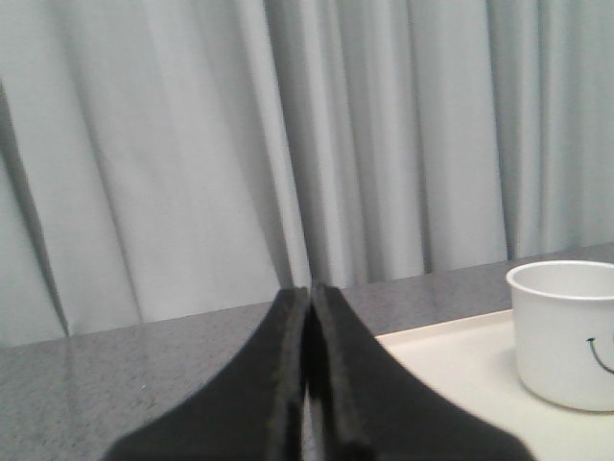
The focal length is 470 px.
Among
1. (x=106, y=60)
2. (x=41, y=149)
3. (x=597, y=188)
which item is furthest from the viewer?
(x=597, y=188)

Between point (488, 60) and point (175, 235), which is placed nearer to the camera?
point (175, 235)

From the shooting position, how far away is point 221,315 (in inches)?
24.14

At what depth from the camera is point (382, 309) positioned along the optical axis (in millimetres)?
570

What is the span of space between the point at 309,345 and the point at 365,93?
60.2cm

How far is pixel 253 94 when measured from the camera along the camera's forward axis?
0.63 m

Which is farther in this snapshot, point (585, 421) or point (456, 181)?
point (456, 181)

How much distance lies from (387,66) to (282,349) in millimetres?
616

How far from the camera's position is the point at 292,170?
2.144 feet

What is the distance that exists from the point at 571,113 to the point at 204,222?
0.59 meters

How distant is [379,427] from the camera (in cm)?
6.1

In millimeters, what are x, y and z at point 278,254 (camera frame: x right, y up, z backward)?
(-41, -64, -667)

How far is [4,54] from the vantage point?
53.0cm

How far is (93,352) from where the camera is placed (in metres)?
0.54

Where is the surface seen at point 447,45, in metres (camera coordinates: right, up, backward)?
(0.199, 0.233, -0.676)

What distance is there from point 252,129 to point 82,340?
0.34 metres

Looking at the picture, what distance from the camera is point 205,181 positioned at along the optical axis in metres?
0.61

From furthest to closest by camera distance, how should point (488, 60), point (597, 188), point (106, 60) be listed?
point (597, 188) → point (488, 60) → point (106, 60)

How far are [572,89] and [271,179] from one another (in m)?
0.49

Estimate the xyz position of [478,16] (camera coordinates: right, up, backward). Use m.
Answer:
(0.237, 0.268, -0.660)

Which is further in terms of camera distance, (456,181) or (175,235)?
(456,181)

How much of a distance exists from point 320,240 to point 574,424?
1.361 ft

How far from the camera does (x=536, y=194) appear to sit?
0.72m
